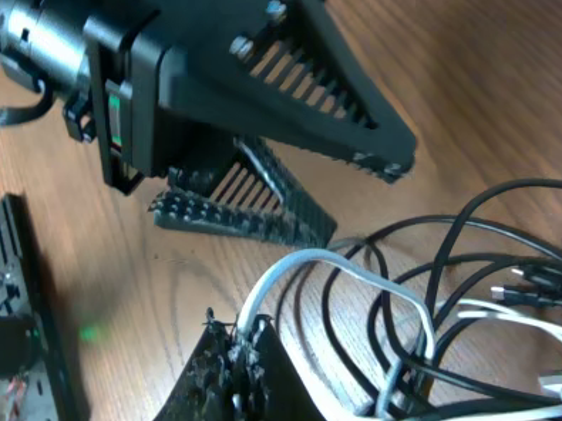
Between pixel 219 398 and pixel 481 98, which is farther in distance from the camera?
pixel 481 98

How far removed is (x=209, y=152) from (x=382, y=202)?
0.559 feet

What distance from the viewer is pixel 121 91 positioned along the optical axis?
0.134 metres

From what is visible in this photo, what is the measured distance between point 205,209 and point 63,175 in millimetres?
409

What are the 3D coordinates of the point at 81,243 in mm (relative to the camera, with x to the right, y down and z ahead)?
(-222, 37, 492)

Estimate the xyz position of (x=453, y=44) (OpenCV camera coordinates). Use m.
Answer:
(0.125, -0.122, 0.350)

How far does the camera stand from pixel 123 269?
45.4cm

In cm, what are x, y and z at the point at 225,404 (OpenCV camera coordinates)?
(-0.8, 2.9, 6.8)

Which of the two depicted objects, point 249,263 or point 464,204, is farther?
point 249,263

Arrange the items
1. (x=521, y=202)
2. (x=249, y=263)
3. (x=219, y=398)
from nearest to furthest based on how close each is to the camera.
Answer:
(x=219, y=398)
(x=521, y=202)
(x=249, y=263)

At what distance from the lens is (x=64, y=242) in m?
0.506

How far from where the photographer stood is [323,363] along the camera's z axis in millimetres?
338

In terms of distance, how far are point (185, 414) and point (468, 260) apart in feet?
0.920

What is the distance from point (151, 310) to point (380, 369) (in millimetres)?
213

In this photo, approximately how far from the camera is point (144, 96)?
0.426 ft

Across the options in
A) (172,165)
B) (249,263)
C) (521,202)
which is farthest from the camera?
(249,263)

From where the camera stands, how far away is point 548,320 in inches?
11.22

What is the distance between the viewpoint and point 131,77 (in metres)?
0.131

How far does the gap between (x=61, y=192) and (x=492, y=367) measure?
0.471 m

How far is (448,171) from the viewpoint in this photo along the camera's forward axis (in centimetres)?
33.0

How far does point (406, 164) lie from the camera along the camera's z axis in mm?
147

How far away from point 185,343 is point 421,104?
272 millimetres

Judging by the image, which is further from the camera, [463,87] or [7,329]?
[7,329]
